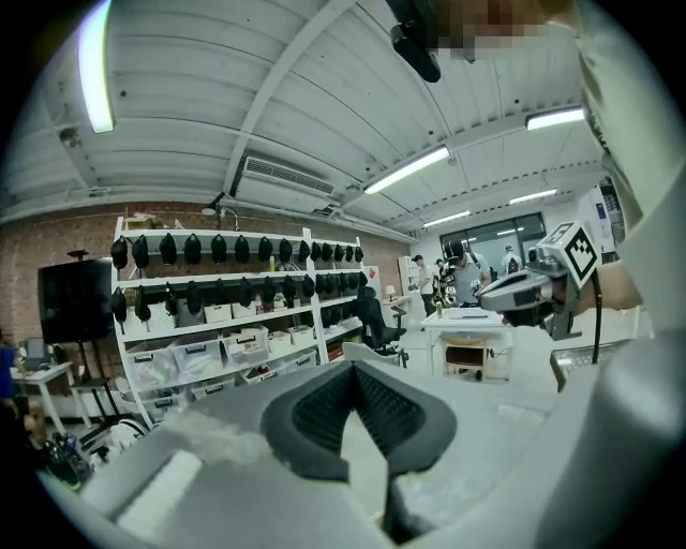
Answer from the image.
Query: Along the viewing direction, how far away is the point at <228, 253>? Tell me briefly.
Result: The point at <228, 253> sits about 1.72 metres away.
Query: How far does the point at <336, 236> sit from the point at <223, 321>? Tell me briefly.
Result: Somewhere around 2.34 metres.
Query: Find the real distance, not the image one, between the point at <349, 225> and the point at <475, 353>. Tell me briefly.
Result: I'd say 2.81 metres.
